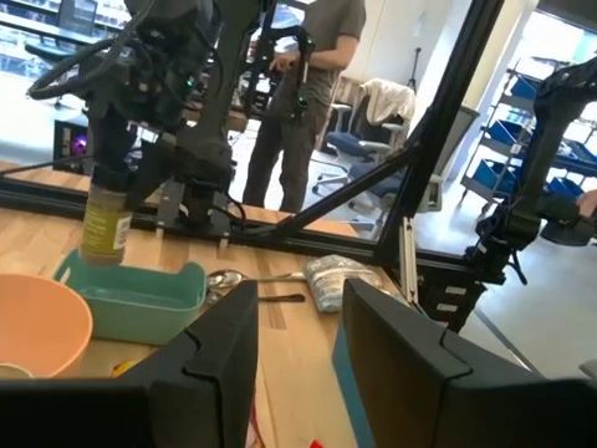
Compare the depth of the spot at (276, 294) and the spot at (95, 199); which is closer to the camera?
spot at (95, 199)
Compare the depth of the spot at (595, 171) and the spot at (536, 421); which is closer to the camera?
spot at (536, 421)
Compare the depth of the spot at (514, 342) and the spot at (554, 263); which is closer to the camera?
spot at (514, 342)
Estimate how far the spot at (595, 171) lies from the spot at (276, 294) in the physical scene. Use centimeters. Leave out the unit.
552.1
How far into the scene is the spot at (391, 252), counting from the camera, in centimeters? Leave out the unit.
76.3
